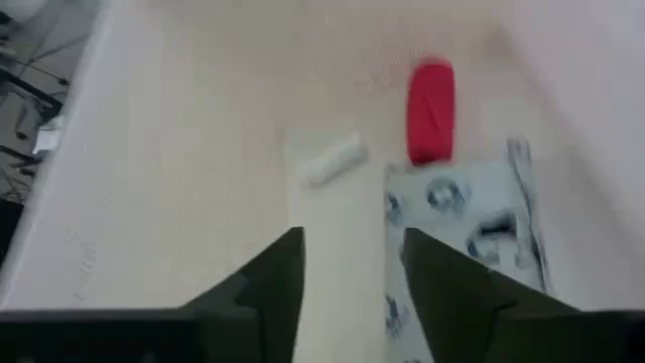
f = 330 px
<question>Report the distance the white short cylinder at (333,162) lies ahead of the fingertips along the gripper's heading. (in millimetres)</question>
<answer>244</answer>
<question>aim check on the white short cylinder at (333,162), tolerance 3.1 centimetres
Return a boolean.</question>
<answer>false</answer>
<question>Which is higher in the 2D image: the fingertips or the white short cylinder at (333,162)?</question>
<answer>the white short cylinder at (333,162)</answer>
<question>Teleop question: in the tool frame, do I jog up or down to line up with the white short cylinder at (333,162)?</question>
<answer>down</answer>
